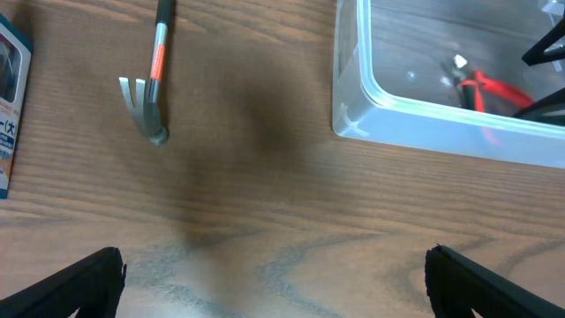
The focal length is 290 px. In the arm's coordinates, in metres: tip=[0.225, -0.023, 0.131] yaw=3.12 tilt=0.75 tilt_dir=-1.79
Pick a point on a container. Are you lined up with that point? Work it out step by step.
Container: at (371, 97)
Going straight down, the gripper lands at: (250, 249)
Error right in the image ≈ 0.063 m
Error up in the image ≈ 0.091 m
Image right, in the arm's axes = (cos(yaw), sin(yaw)) = (cos(3.12), sin(3.12)) = (-1.000, 0.022)
Image up, in the arm's axes = (-sin(yaw), cos(yaw)) = (-0.022, -1.000)
Move = error right · image right + error up · image up = 0.063 · (-1.000, 0.022) + 0.091 · (-0.022, -1.000) = (-0.065, -0.090) m
Target = tip + move = (0.225, -0.023) + (-0.065, -0.090) = (0.160, -0.113) m
Length of the move = √((-0.065)² + (-0.090)²) = 0.111 m
Lined up (within 0.02 m)? 0.111 ≥ 0.02, so no
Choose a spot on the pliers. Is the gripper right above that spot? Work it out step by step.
Pliers: at (490, 88)
Going straight down, the gripper lands at: (250, 249)
Error right in the image ≈ 0.258 m
Error up in the image ≈ 0.172 m
Image right, in the arm's axes = (cos(yaw), sin(yaw)) = (cos(3.12), sin(3.12)) = (-1.000, 0.022)
Image up, in the arm's axes = (-sin(yaw), cos(yaw)) = (-0.022, -1.000)
Move = error right · image right + error up · image up = 0.258 · (-1.000, 0.022) + 0.172 · (-0.022, -1.000) = (-0.262, -0.166) m
Target = tip + move = (0.225, -0.023) + (-0.262, -0.166) = (-0.037, -0.189) m
Length of the move = √((-0.262)² + (-0.166)²) = 0.310 m
Lined up (within 0.02 m)? 0.310 ≥ 0.02, so no
